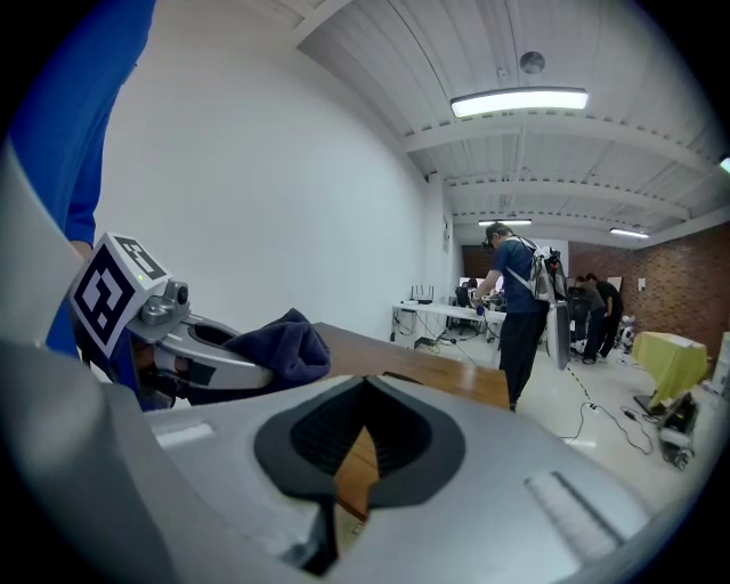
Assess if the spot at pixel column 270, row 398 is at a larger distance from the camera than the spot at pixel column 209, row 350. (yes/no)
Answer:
No
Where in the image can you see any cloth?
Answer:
column 280, row 349
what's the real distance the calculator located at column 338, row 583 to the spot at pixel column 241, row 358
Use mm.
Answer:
The camera can't see the calculator from here.
